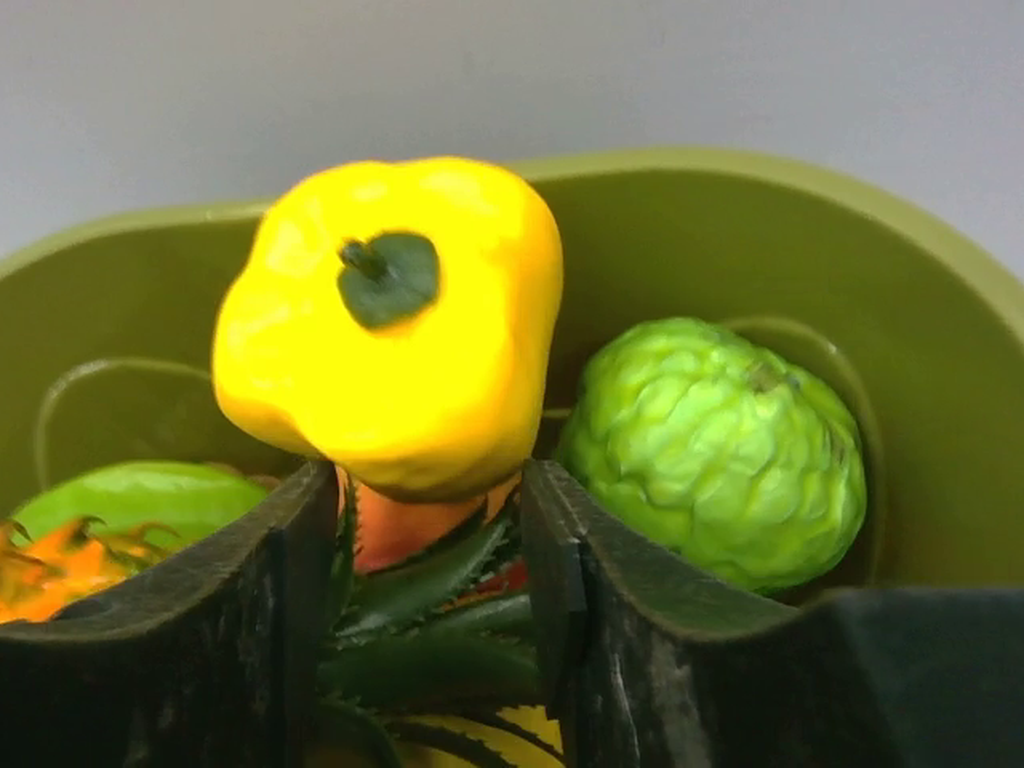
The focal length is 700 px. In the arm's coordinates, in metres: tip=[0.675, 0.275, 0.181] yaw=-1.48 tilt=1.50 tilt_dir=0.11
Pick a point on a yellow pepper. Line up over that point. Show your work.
Yellow pepper: pixel (394, 300)
Where the gripper would land: (430, 474)
Offset right in the image ≈ 0.004 m
Offset up in the image ≈ 0.012 m
Image right, in the arm's axes = (cos(yaw), sin(yaw)) = (cos(-1.48), sin(-1.48)) = (0.091, -0.996)
Image up, in the arm's axes = (-sin(yaw), cos(yaw)) = (0.996, 0.091)
Move = offset right × image right + offset up × image up = 0.004 × (0.091, -0.996) + 0.012 × (0.996, 0.091) = (0.012, -0.003) m
New position = tip + move = (0.675, 0.275) + (0.012, -0.003) = (0.687, 0.272) m
Length of the move = √(0.012² + (-0.003)²) = 0.012 m
Lined up before moving (within 0.02 m)? 0.012 < 0.02, so yes
